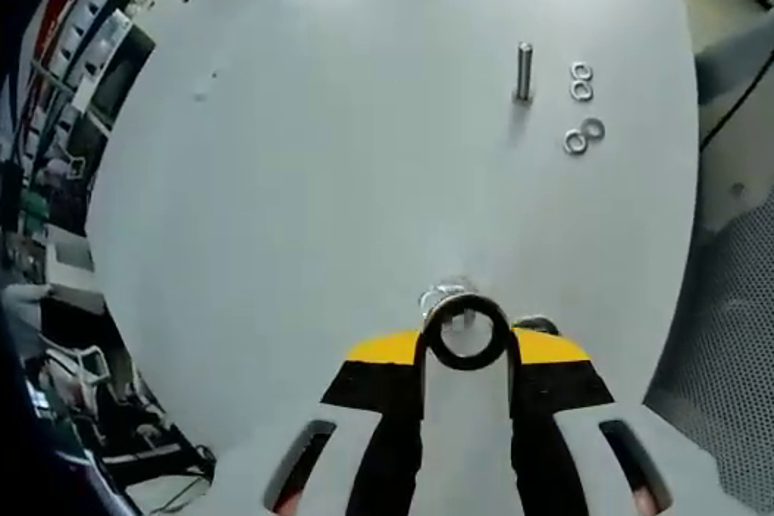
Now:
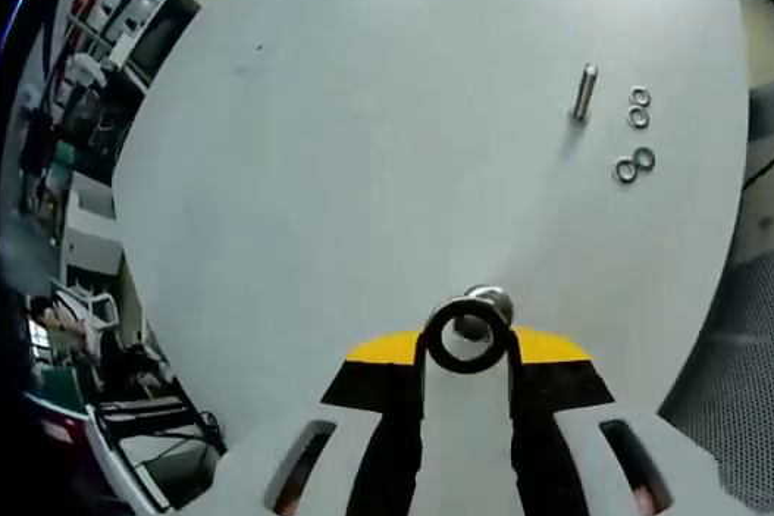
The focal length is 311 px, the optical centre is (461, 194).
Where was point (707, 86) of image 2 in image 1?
[650, 54]
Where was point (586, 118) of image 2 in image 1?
[530, 97]
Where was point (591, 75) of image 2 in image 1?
[526, 52]
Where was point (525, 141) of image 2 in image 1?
[472, 128]
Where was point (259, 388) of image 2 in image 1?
[248, 408]
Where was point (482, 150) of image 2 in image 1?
[432, 141]
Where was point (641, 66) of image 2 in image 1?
[581, 43]
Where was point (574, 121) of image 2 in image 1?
[519, 101]
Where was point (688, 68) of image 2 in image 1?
[629, 40]
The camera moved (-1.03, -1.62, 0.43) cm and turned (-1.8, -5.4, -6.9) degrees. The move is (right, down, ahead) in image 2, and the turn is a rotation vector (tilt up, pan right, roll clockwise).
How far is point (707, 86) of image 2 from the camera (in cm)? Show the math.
Match in image 1: (650, 54)
Lens distortion: too large to triangulate
Estimated depth ≈ 20.4 cm
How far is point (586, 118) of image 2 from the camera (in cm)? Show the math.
Match in image 1: (530, 97)
Lens distortion: too large to triangulate
Estimated depth ≈ 21.8 cm
